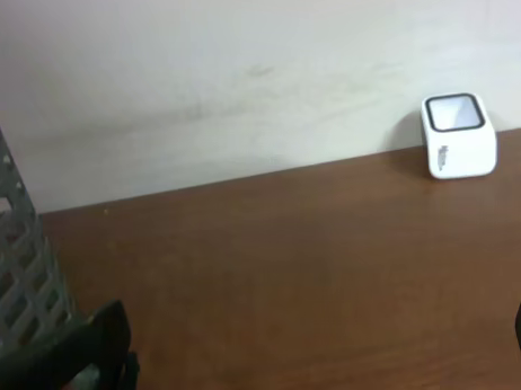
In the pointing direction, the distance still to close between the jaws and the grey basket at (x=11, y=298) is 0.13 metres.
With respect to the fingers, the grey basket is located on the left.
